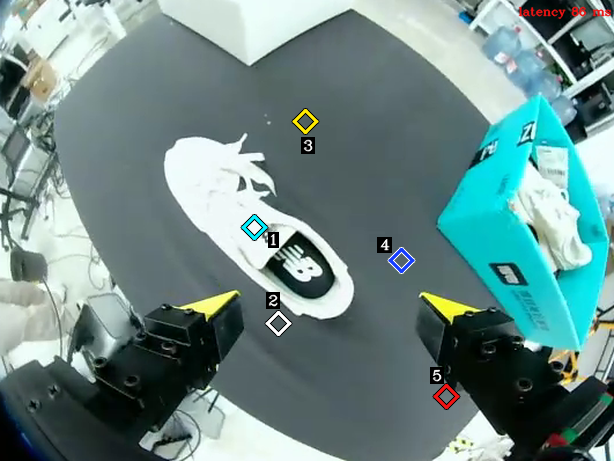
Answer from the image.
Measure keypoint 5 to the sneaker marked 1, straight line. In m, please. 0.438
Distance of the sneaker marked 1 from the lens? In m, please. 0.234
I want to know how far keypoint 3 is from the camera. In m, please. 0.342
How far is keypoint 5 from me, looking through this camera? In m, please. 0.317
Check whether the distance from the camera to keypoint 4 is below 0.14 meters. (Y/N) N
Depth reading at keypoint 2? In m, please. 0.311
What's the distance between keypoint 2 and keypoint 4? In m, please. 0.194
